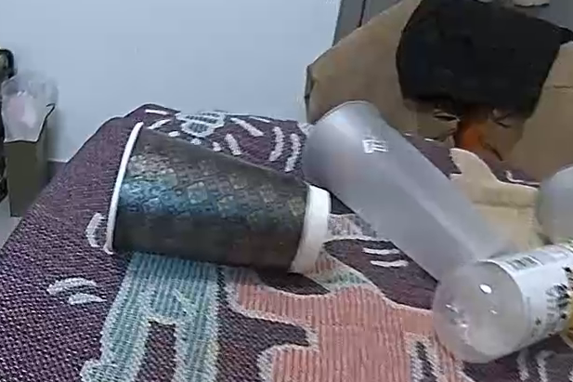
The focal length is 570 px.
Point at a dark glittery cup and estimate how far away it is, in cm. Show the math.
Location: (182, 198)
Opposite edges: (114, 183), (323, 244)
Size in pixels = √((323 - 114)² + (244 - 183)²) = 218 px
Physical size ≈ 13.7 cm
Depth = focal length · physical size / size in pixels = 570 · 13.7 / 218 = 35.8 cm
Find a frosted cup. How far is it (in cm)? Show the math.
Location: (357, 156)
Opposite edges: (373, 227), (433, 164)
Size in pixels = √((433 - 373)² + (227 - 164)²) = 87 px
Physical size ≈ 6.9 cm
Depth = focal length · physical size / size in pixels = 570 · 6.9 / 87 = 45.2 cm
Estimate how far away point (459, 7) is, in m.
1.01
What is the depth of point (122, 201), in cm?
33.3
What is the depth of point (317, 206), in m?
0.37
